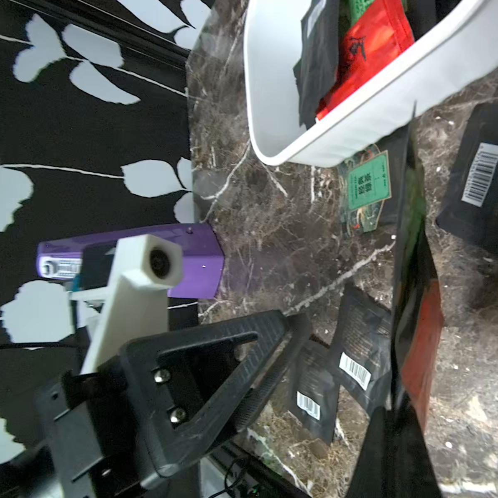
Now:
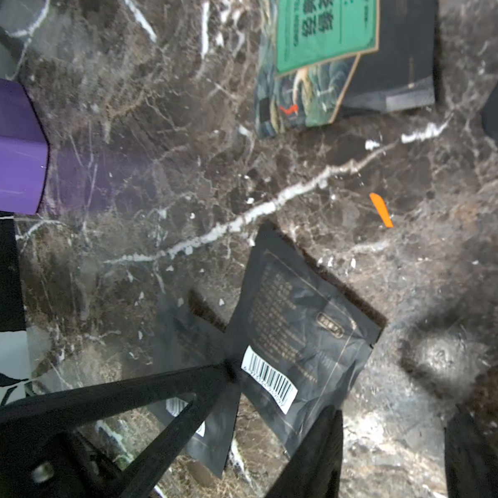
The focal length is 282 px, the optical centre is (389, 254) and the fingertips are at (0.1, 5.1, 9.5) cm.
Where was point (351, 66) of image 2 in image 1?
[380, 205]
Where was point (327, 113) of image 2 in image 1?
[373, 226]
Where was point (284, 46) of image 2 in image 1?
[351, 198]
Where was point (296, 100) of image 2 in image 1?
[358, 221]
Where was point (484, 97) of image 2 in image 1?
[437, 211]
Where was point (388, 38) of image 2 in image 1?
[394, 192]
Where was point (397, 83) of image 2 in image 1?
[400, 210]
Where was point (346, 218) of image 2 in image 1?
[387, 274]
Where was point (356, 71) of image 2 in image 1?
[383, 207]
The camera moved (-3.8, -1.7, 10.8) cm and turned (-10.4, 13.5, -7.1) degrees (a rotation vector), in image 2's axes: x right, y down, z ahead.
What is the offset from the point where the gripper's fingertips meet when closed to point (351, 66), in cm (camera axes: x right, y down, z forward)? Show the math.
In image 1: (380, 205)
Lens distortion: small
With the camera's turn undone = (380, 205) rotated by (10.4, -13.5, 7.1) degrees = (320, 142)
Disparity in y = 142 - 66 = 76 px
Pixels from centre = 142 - 254 = -112 px
Depth = (focal length · move down - pixels from centre · move ahead) / disparity = (282 · (-1.7) - (-112) · 10.8) / 76 = (-479.4 - (-1209.6)) / 76 = 730.2 / 76 = 9.6 cm
Right of the camera ≈ -1.3 cm
Down from the camera ≈ -6.0 cm
Offset = (right, down, depth) - fingertips = (-1.3, -6.0, 9.6) - (0.1, 5.1, 9.5) = (-1.4, -11.1, 0.1) cm
Between the fingers? no
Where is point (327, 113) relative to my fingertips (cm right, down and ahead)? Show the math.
In image 1: (373, 226)
Lens distortion: small, but non-square pixels can throw off triangulation
Estimated depth ≈ 11.1 cm
Right of the camera ≈ -2.4 cm
Down from the camera ≈ -5.2 cm
Offset = (right, down, depth) - fingertips = (-2.4, -5.2, 11.1) - (0.1, 5.1, 9.5) = (-2.5, -10.3, 1.6) cm
Between the fingers? no
